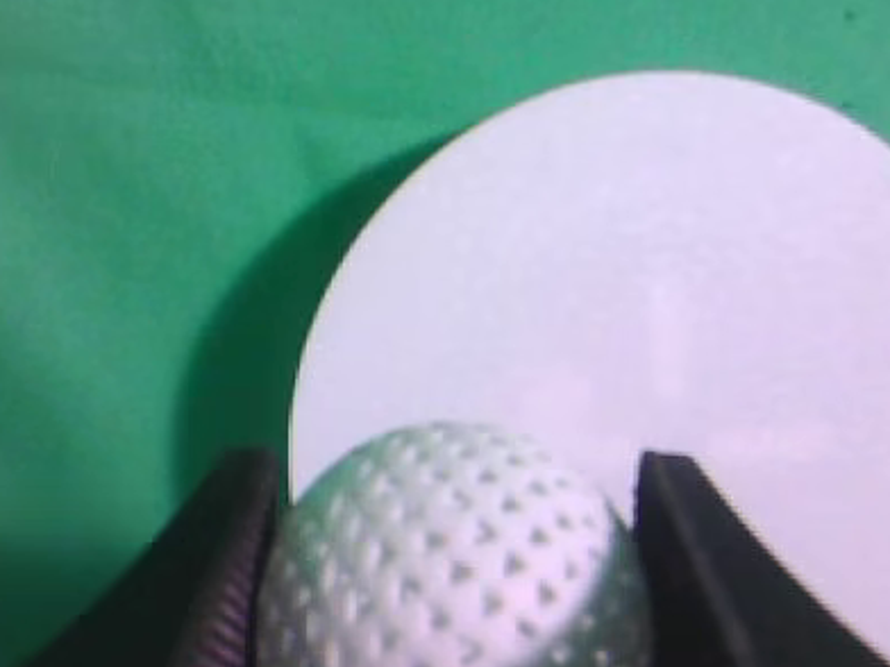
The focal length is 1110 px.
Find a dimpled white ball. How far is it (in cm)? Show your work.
Position in the image: (455, 634)
Opposite edges: (259, 628), (648, 628)
Size in pixels = 648 - 259 = 389 px
Real size ≈ 3.5 cm
Depth = focal length × real size / size in pixels = 1110 × 3.5 / 389 = 10.0 cm
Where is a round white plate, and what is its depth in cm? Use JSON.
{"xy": [686, 264], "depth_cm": 18.3}
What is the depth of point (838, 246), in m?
0.182
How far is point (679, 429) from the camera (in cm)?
18.4
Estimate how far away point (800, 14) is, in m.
0.192
